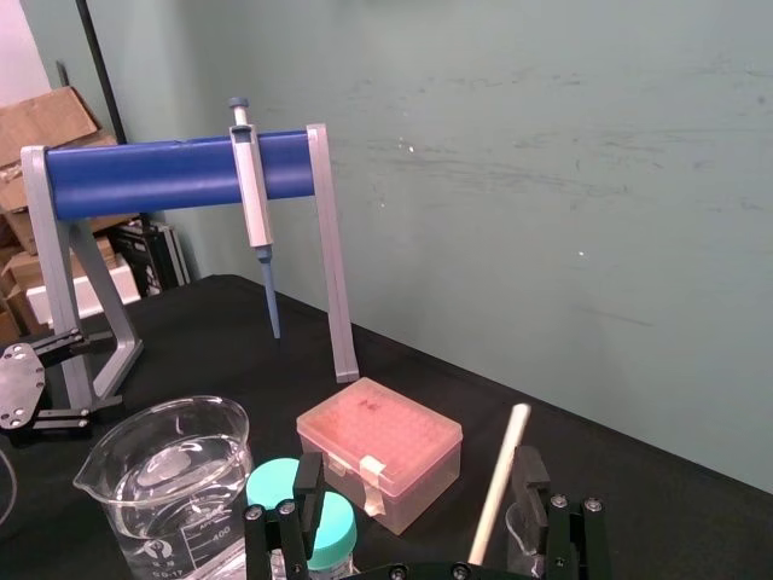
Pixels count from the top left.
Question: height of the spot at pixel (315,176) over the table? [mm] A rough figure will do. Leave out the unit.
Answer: 224

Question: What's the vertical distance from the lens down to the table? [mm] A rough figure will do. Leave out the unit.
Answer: 313

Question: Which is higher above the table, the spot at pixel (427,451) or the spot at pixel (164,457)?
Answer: spot at pixel (164,457)

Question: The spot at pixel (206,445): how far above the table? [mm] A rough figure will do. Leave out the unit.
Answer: 90

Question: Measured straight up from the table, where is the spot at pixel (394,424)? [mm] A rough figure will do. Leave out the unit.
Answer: 54

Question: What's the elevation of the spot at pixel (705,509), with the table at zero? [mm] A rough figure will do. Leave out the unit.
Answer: 0

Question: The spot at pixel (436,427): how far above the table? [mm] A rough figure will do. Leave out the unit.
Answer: 53

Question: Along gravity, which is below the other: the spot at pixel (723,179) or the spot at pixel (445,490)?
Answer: spot at pixel (445,490)

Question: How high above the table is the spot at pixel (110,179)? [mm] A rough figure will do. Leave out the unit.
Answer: 242

